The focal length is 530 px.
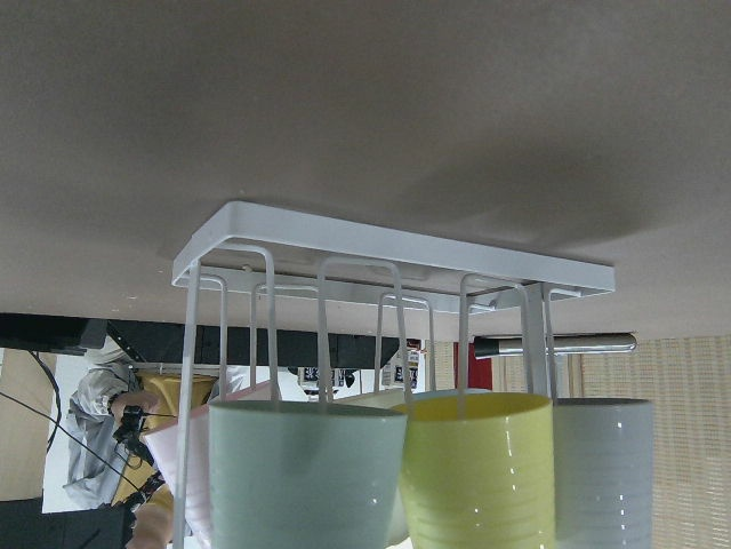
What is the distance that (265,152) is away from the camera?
0.530 feet

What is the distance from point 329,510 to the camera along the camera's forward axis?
0.17 metres

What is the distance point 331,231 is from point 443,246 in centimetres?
5.9

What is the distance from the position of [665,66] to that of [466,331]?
0.603 feet

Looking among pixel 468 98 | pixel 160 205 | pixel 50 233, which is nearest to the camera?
pixel 468 98

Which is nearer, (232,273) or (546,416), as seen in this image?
(546,416)

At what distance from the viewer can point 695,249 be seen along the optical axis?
267 millimetres

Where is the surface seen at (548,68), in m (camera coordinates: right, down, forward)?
(0.040, -0.046, 0.117)

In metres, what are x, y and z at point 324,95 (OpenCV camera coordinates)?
(-0.010, -0.044, 0.129)

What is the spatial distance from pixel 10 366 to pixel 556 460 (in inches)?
43.23

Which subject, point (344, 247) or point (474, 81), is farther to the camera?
point (344, 247)

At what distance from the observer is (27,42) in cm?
11.0

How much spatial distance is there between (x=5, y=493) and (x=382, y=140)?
116.9 cm

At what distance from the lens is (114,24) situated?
0.343 feet

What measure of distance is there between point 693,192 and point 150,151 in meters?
0.19

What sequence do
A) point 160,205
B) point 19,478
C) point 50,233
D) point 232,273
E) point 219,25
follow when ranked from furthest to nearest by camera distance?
1. point 19,478
2. point 232,273
3. point 50,233
4. point 160,205
5. point 219,25

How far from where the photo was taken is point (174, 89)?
0.13m

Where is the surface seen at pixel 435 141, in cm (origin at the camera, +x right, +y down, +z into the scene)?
(2.0, -3.9, 15.2)

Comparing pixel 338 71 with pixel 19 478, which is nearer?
pixel 338 71

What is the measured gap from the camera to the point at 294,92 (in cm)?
12.8

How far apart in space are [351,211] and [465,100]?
0.09 m

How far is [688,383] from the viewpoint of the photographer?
48.78 inches

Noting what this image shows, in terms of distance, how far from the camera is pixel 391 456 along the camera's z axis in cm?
18.9
